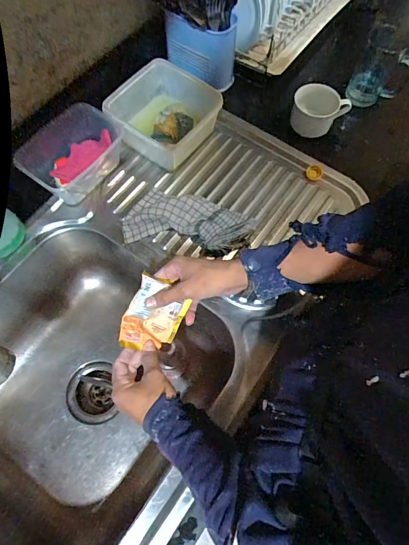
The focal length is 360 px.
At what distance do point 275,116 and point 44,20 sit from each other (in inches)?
22.42

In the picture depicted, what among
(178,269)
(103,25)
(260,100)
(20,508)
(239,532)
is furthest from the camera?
(260,100)

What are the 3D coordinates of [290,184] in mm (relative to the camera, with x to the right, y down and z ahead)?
(163, -167, 684)

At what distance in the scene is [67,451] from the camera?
0.681 meters

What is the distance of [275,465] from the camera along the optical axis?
1.117 feet

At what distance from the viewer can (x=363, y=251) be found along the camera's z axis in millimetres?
393

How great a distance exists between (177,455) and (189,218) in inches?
14.93

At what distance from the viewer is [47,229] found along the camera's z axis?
64.3cm

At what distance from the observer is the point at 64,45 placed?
1.986 feet

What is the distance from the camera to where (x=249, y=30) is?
76.4 centimetres

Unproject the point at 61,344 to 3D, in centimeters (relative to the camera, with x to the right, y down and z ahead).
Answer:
(-30.3, 15.1, 75.9)

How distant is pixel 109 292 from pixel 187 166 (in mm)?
317

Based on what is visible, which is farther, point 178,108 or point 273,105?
point 273,105

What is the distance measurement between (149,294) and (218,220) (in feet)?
0.669

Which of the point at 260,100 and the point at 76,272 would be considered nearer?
the point at 76,272

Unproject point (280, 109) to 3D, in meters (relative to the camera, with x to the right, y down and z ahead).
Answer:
(0.193, -0.412, 0.909)

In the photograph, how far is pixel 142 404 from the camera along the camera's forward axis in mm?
443

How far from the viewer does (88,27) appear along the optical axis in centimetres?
63.0

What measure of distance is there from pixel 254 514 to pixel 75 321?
570 millimetres

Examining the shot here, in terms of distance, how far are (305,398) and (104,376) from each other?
507 mm

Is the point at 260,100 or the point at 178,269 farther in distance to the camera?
the point at 260,100

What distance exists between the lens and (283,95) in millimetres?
870

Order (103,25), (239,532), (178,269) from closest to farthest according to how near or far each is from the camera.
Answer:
(239,532)
(178,269)
(103,25)
